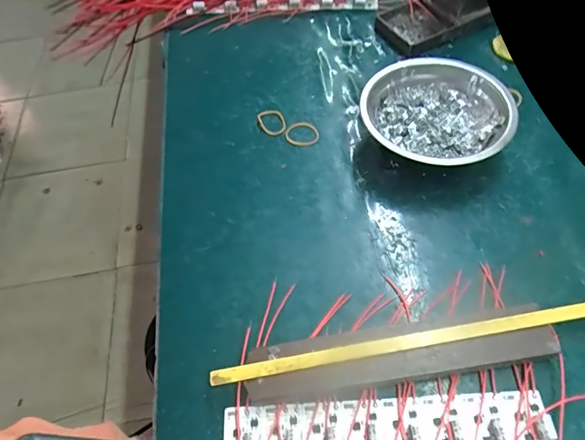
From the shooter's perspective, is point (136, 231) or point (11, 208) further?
point (11, 208)

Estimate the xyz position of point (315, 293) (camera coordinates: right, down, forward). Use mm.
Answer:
(17, 55, 314)

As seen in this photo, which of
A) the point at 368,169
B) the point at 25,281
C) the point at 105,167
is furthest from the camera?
the point at 105,167

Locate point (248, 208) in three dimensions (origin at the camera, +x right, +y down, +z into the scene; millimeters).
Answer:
(-37, -10, 357)

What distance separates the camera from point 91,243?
128.3 cm

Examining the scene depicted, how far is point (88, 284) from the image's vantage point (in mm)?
1160

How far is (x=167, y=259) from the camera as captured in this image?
13.37 inches

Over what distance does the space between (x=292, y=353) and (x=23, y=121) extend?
166.8 cm

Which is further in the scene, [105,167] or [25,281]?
[105,167]

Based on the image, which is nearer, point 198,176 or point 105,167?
point 198,176

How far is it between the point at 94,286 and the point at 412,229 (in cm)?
105.9

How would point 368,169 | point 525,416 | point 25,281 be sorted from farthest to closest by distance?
1. point 25,281
2. point 368,169
3. point 525,416

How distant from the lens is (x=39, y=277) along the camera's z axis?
117.9 cm

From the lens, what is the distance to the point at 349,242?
0.332 meters

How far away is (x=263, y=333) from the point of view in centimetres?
30.1

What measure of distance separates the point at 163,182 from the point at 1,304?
109.1 cm

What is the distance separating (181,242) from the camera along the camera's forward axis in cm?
34.8

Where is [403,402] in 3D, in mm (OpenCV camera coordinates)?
(72, 118, 271)

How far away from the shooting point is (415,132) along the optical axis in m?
0.383

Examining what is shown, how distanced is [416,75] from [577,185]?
16.8 centimetres

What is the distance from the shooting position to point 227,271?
328 millimetres

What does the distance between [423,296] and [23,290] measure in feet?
3.990

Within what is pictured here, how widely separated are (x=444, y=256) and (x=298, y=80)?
0.234 metres
